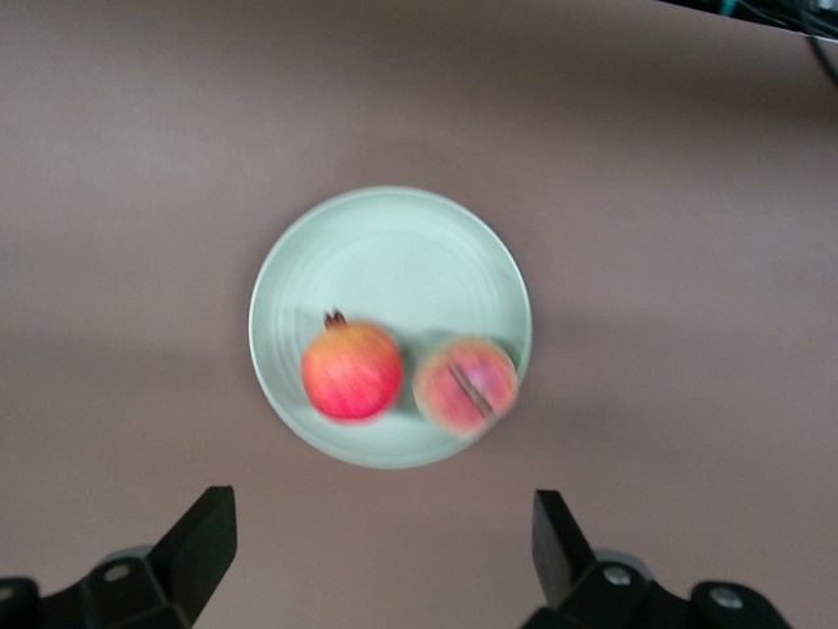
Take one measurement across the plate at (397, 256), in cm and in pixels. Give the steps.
True span: about 23.3 cm
Opposite edges: (305, 439), (470, 212)
Apparent span = sqrt((470 - 305)^2 + (439 - 212)^2) = 281 px
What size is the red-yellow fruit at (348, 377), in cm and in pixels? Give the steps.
True span: about 7.4 cm
Opposite edges: (334, 420), (368, 323)
Apparent span = sqrt((368 - 334)^2 + (420 - 323)^2) = 103 px
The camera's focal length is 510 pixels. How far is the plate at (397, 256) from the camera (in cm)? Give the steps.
Distance from the camera = focal length * true span / apparent span = 510 * 23.3 / 281 = 42.3 cm
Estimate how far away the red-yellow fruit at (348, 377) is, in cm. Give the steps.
Distance from the camera = focal length * true span / apparent span = 510 * 7.4 / 103 = 36.6 cm
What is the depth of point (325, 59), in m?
0.398
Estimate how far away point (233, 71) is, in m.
0.395
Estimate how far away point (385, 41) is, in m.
0.399
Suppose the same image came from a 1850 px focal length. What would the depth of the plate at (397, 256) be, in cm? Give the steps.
Distance from the camera = focal length * true span / apparent span = 1850 * 23.3 / 281 = 153.4 cm
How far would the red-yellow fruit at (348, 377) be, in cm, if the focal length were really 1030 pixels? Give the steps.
Distance from the camera = focal length * true span / apparent span = 1030 * 7.4 / 103 = 74.0 cm
